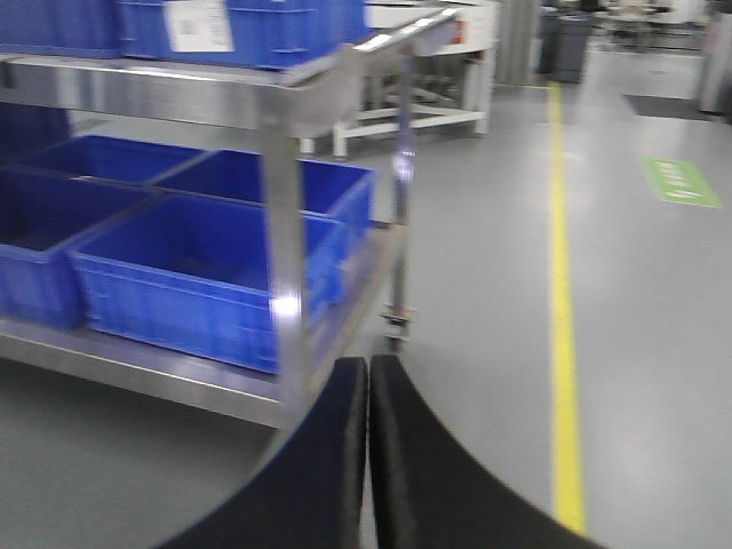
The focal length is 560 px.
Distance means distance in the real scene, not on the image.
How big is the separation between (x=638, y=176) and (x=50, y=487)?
310.2 centimetres

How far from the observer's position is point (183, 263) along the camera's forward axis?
1302mm

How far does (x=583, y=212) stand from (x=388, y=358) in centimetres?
280.8

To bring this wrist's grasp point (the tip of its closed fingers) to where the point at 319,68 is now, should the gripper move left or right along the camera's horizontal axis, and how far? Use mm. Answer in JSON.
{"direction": "left", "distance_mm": 62}

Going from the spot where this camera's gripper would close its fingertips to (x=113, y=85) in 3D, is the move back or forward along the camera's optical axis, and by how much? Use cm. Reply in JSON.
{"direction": "forward", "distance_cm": 60.0}

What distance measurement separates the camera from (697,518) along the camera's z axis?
3.968 feet

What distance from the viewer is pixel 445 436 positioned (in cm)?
8.5

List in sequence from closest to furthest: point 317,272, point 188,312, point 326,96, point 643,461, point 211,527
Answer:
point 211,527 < point 326,96 < point 188,312 < point 317,272 < point 643,461

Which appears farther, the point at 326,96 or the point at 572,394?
the point at 572,394

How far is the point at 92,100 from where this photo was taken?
73.7 cm

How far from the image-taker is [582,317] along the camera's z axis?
1.90m

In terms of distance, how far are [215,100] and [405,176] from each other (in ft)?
2.67

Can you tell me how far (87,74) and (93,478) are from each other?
0.93 m

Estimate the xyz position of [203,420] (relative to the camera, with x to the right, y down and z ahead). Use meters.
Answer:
(-0.404, 0.412, 1.420)

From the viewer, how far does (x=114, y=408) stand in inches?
56.80

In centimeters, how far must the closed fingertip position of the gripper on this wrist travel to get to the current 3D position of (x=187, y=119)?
65.9

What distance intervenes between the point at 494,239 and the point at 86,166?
156.6cm

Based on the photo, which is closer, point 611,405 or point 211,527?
point 211,527

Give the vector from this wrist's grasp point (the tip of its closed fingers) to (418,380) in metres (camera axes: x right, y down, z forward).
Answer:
(0.148, 0.317, 1.455)

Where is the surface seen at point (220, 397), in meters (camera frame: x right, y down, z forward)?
(-0.243, 0.238, 0.953)

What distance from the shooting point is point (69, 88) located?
741 mm

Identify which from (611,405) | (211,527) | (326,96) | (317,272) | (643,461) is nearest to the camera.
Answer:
(211,527)

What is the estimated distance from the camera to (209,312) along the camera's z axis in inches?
38.37

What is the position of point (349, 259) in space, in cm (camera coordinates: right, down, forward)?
(-3.6, 0.8, 131.9)

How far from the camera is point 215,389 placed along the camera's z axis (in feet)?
3.11

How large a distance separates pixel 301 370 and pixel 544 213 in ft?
6.80

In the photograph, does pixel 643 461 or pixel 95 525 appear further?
pixel 643 461
